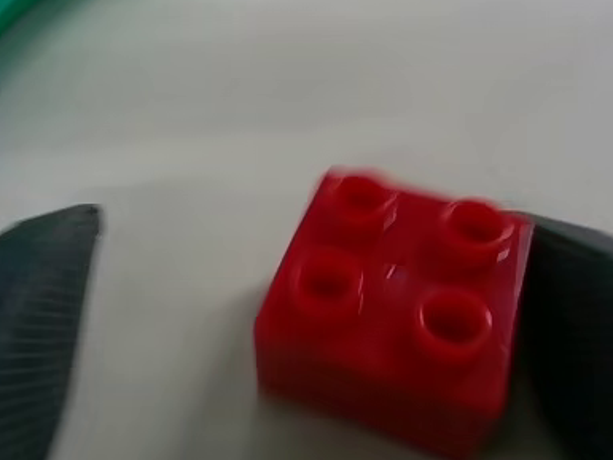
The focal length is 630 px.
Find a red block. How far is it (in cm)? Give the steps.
Location: (389, 315)
Edges: (282, 263), (512, 347)
Size in the image = sqrt((512 - 282)**2 + (347 - 263)**2) = 245 px
Actual size ~ 3.2 cm
Depth = focal length * actual size / size in the image = 630 * 3.2 / 245 = 8.2 cm
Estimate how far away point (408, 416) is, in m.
0.083
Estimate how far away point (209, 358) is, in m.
0.098
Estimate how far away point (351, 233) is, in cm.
9.1
